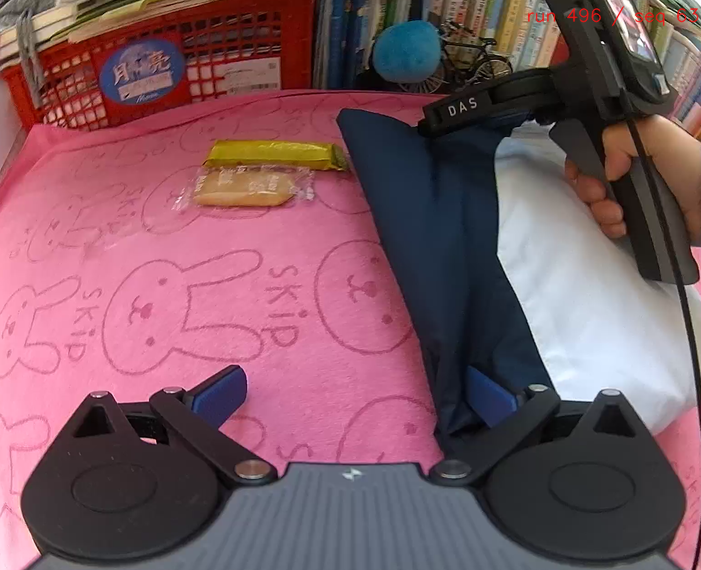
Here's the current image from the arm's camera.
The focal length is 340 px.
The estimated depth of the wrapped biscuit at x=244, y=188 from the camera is 21.7 cm.
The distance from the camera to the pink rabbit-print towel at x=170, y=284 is 18.5 cm.
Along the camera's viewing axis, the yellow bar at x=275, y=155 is 23.7 cm out.
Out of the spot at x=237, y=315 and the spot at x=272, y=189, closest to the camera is the spot at x=237, y=315.
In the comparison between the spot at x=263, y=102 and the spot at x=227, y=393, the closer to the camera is the spot at x=227, y=393.
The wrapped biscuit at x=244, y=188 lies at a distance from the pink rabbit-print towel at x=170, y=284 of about 8.1 cm.
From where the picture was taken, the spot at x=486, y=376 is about 12.0 cm away.
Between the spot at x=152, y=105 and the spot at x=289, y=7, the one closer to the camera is the spot at x=289, y=7.
